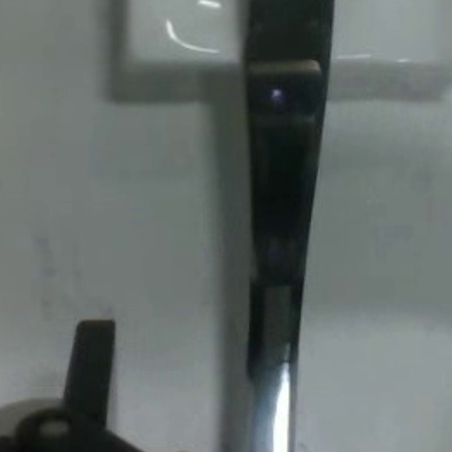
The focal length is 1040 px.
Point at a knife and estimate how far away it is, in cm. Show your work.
Pixel: (287, 47)
Edges: (249, 127), (321, 132)
Span in the image = √((321 − 249)² + (132 − 127)²) = 72 px
Actual span ≈ 1.4 cm
Depth = focal length × actual span / span in the image = 1040 × 1.4 / 72 = 20.2 cm
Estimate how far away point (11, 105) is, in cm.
21.5
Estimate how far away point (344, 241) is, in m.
0.21
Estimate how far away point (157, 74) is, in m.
0.21
